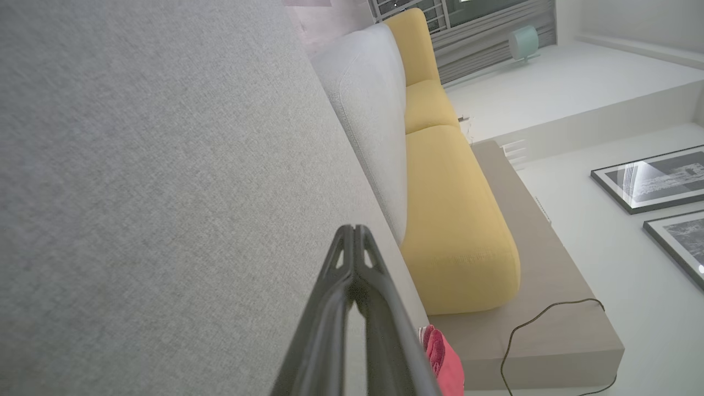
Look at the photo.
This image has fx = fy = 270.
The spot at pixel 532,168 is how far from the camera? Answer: Approximately 187.4 cm.
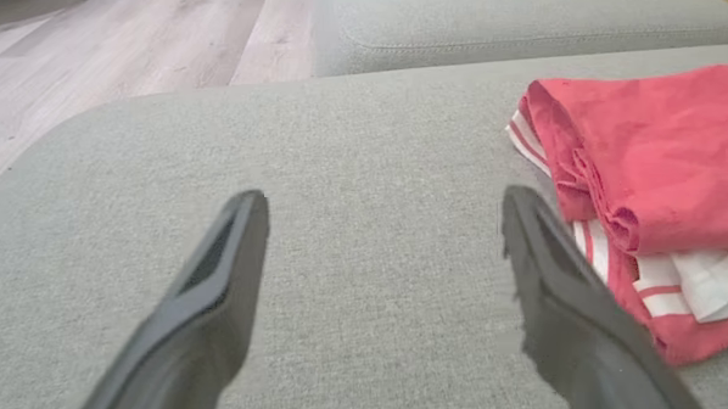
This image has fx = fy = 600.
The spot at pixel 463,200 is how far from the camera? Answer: Approximately 33.2 cm.
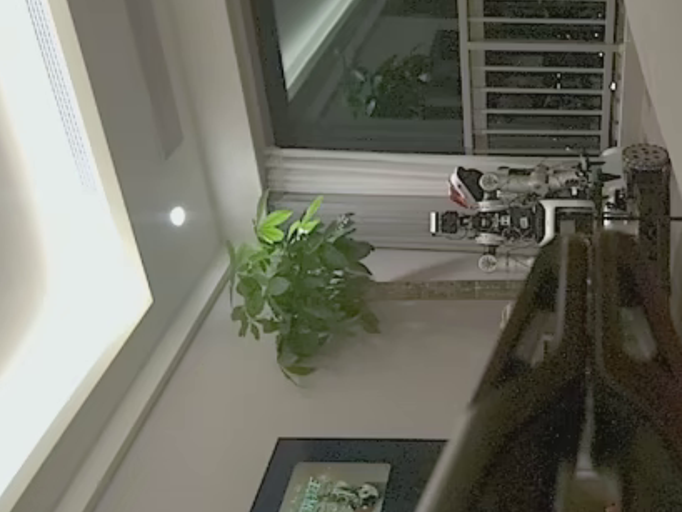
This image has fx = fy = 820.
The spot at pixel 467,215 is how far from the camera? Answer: Approximately 334.5 cm.
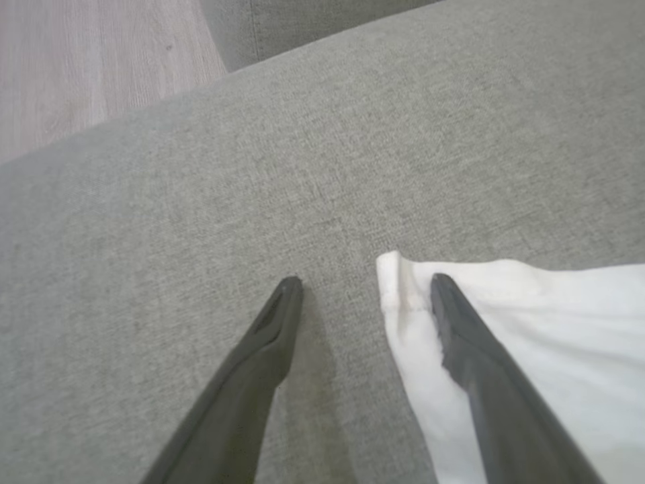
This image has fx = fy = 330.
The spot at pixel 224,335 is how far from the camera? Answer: Approximately 10.2 cm.
